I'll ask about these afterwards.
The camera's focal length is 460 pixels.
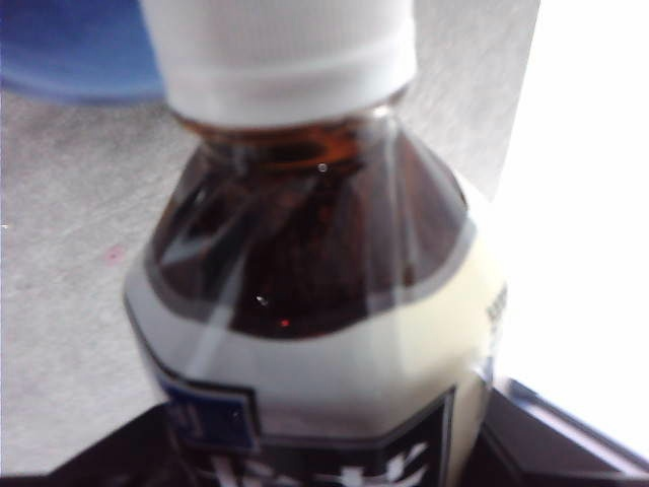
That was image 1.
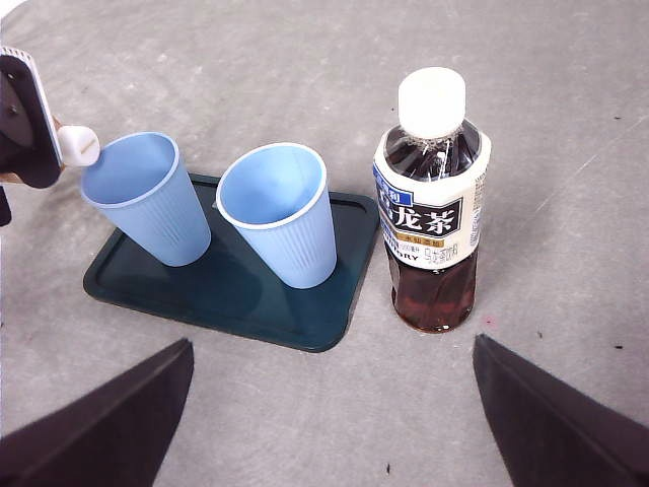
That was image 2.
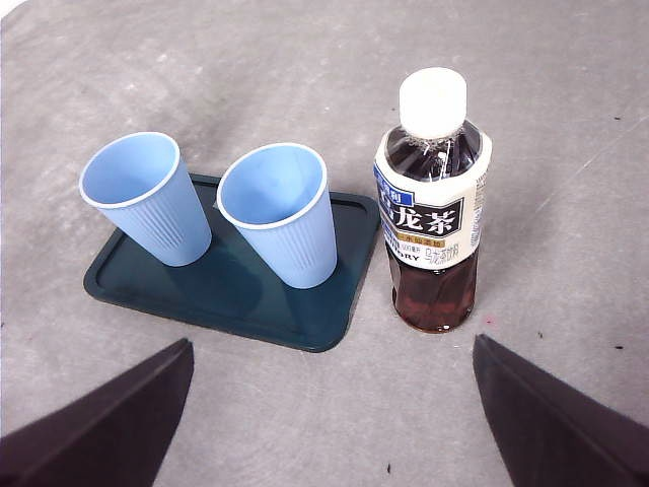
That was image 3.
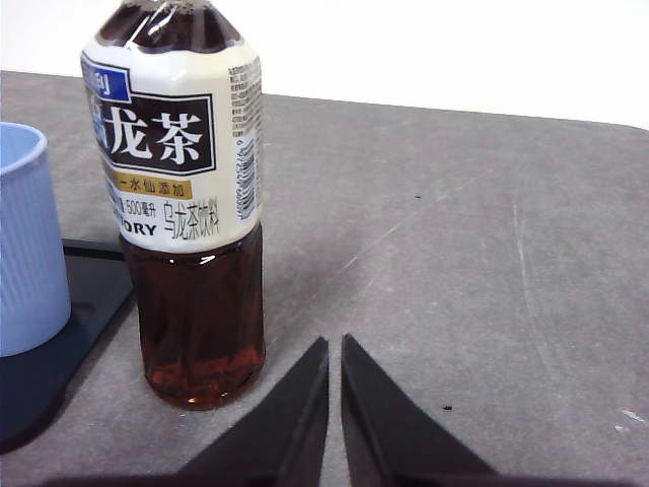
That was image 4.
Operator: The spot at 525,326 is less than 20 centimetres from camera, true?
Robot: no
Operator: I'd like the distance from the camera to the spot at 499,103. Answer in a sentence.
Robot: I'd say 67.2 centimetres.
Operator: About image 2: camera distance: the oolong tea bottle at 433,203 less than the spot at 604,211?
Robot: yes
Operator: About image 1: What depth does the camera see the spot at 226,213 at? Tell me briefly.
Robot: Approximately 7.2 centimetres.
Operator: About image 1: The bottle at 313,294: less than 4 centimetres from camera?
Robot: no
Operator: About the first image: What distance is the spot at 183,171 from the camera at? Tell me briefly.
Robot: Roughly 22.6 centimetres from the viewpoint.
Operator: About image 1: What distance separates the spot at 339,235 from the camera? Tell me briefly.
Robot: 7.0 centimetres from the camera.
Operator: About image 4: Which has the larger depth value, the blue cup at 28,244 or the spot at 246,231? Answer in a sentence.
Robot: The blue cup at 28,244 is more distant.
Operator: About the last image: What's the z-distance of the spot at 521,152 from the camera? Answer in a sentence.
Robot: The camera is 56.3 centimetres from the spot at 521,152.
